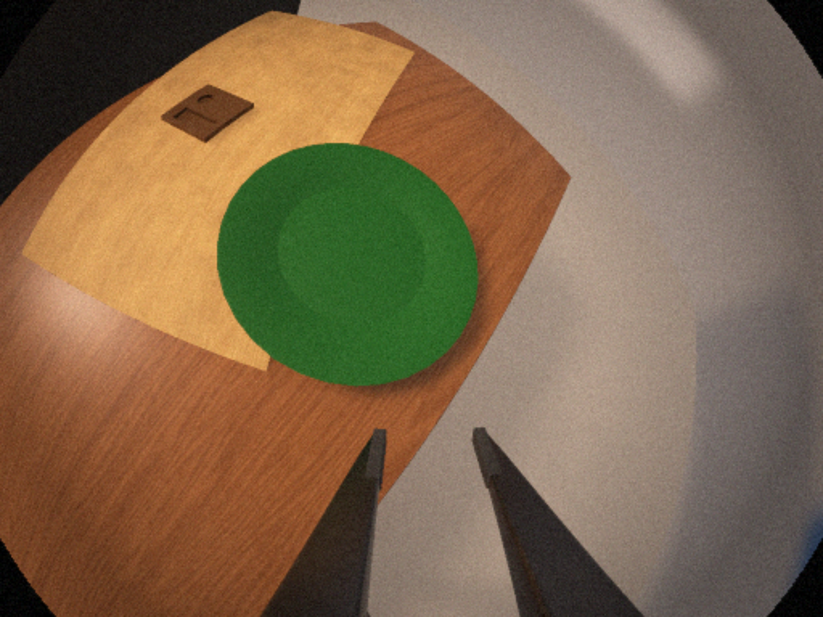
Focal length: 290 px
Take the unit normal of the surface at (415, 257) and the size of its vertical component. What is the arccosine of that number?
0°
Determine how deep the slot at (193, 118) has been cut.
0.6 centimeters
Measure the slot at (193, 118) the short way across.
2.4 centimeters
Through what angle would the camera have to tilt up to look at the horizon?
61°
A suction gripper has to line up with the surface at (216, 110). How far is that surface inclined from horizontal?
3°
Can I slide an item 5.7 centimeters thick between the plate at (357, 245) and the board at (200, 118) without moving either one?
Yes
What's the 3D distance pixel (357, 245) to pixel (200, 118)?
28.0 centimeters
